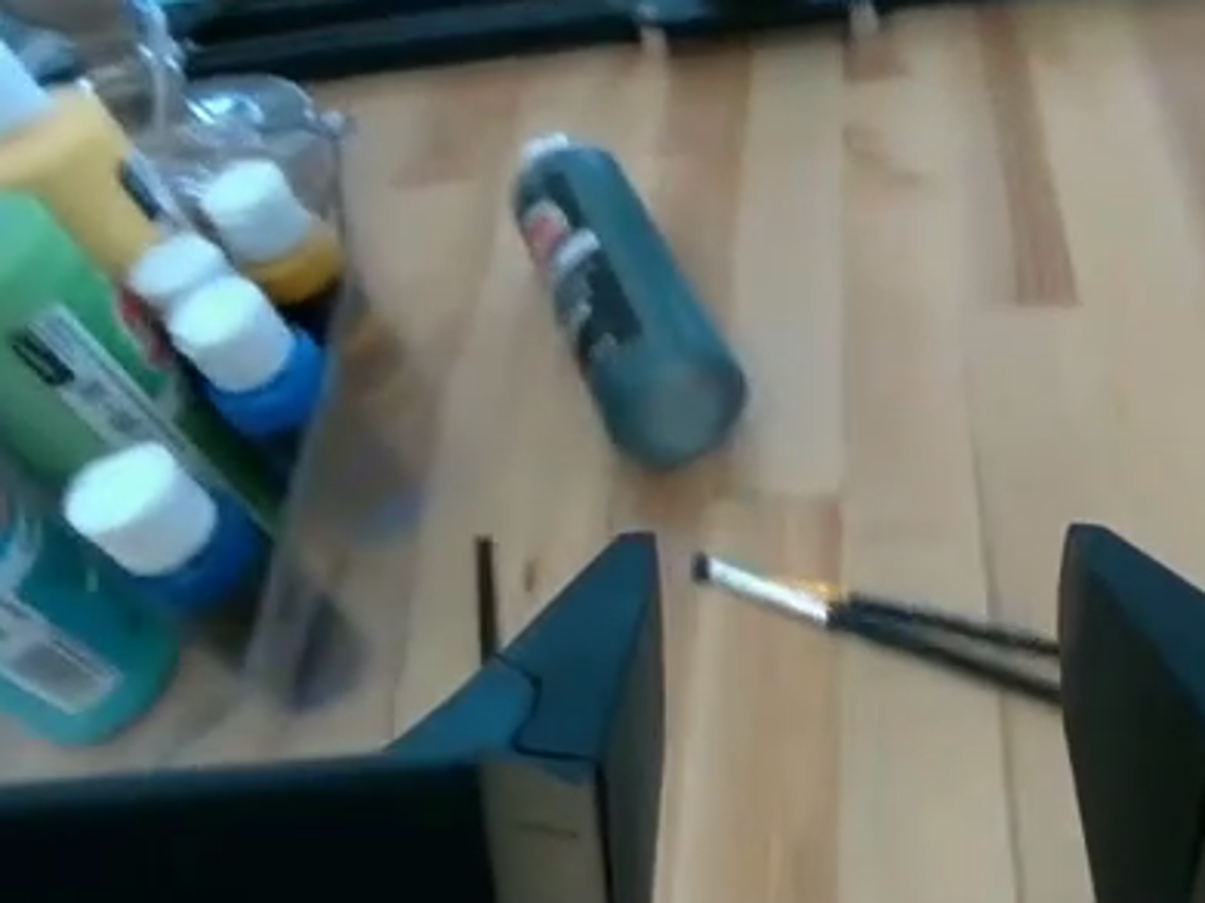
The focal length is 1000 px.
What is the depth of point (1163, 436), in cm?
32.2
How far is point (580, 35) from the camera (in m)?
0.527
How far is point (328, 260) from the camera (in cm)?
34.0
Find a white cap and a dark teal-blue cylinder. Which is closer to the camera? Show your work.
White cap: at (140, 510), depth ≈ 23.9 cm
Dark teal-blue cylinder: at (661, 371), depth ≈ 32.0 cm
Depths: 23.9 < 32.0
Closer: white cap
